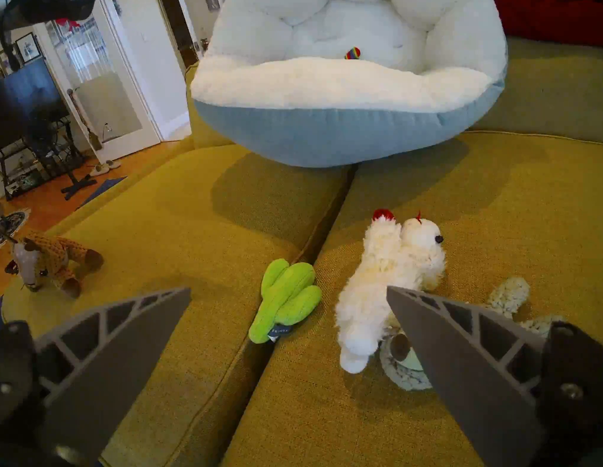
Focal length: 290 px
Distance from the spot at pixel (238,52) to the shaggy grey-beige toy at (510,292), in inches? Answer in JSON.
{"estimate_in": 21.1}
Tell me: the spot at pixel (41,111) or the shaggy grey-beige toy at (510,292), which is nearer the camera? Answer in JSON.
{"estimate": "shaggy grey-beige toy at (510,292)"}
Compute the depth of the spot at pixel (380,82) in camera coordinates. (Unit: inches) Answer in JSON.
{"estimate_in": 13.1}
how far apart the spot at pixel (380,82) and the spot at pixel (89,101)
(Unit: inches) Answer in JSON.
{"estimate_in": 150.6}
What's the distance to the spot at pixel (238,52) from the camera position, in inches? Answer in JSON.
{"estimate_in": 18.9}
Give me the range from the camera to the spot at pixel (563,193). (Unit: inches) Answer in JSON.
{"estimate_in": 13.4}
